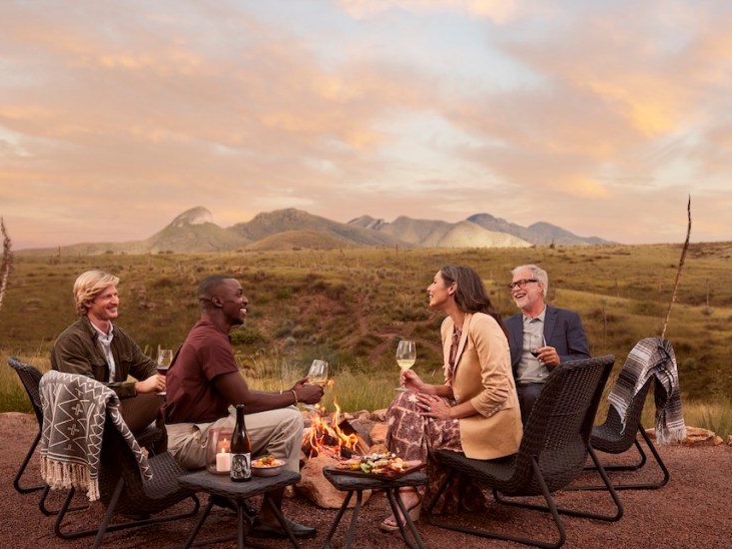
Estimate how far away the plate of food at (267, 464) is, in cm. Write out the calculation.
Opposite edges: (251, 465), (284, 465)
Actual span ~ 20.5 cm
Span in the image = 284 - 251 = 33 px
Focal length ~ 740 px
Distance from the camera = focal length * actual span / span in the image = 740 * 20.5 / 33 = 459.7 cm
